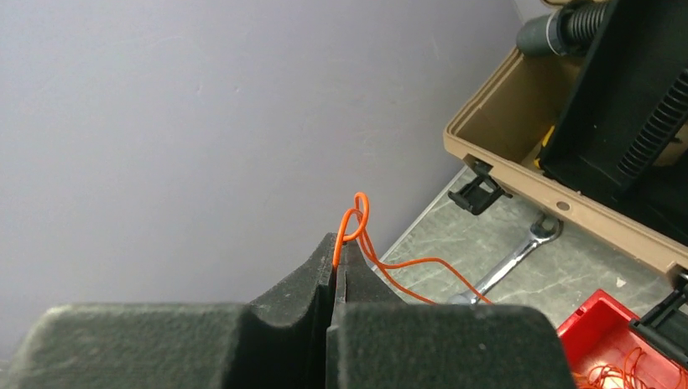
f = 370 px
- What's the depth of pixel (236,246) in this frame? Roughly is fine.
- around 26 inches
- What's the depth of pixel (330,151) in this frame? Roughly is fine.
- around 25 inches
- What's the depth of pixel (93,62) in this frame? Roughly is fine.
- around 18 inches
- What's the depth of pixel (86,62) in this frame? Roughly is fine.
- around 18 inches
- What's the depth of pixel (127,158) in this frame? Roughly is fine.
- around 21 inches
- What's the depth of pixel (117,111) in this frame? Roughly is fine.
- around 20 inches
